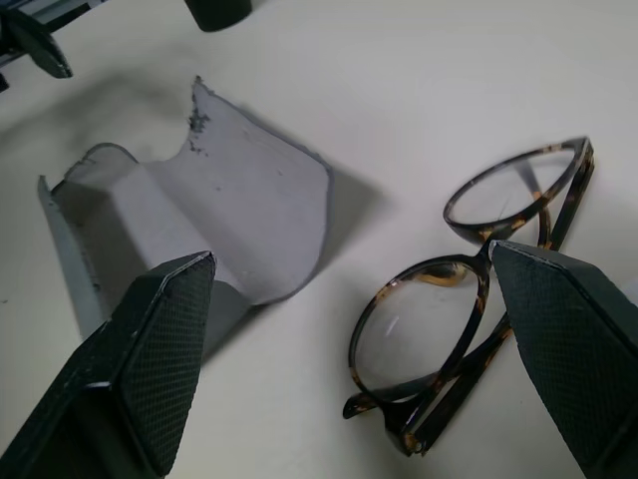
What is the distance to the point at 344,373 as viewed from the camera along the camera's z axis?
138 millimetres

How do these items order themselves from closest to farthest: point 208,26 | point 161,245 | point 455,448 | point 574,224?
point 455,448
point 574,224
point 161,245
point 208,26

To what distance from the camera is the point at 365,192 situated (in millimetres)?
192

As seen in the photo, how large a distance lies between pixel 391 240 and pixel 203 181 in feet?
0.390

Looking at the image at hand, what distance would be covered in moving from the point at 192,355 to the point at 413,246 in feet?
0.352

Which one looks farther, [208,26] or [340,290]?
[208,26]

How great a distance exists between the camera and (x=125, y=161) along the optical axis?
245 mm

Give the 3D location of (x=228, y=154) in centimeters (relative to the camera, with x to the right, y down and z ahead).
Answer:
(-5.2, -5.0, 23.6)

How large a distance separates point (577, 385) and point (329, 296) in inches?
3.98

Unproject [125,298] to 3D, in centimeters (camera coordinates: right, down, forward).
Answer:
(-3.3, 1.1, 6.9)

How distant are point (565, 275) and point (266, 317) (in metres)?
0.115

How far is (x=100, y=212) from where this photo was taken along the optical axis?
23.3 centimetres

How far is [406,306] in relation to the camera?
0.485 ft

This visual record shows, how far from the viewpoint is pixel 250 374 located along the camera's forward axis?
148 millimetres

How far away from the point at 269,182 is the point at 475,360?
0.438ft

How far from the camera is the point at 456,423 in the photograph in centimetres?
11.8

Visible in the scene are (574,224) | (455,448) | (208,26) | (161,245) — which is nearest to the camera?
(455,448)

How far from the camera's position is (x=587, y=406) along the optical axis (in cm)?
6.5

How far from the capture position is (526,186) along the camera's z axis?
16.6 centimetres

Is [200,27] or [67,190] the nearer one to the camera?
[67,190]

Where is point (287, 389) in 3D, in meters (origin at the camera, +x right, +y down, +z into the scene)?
(-0.010, 0.054, 0.140)

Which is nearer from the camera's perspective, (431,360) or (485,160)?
(431,360)

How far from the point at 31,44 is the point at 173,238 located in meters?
0.153
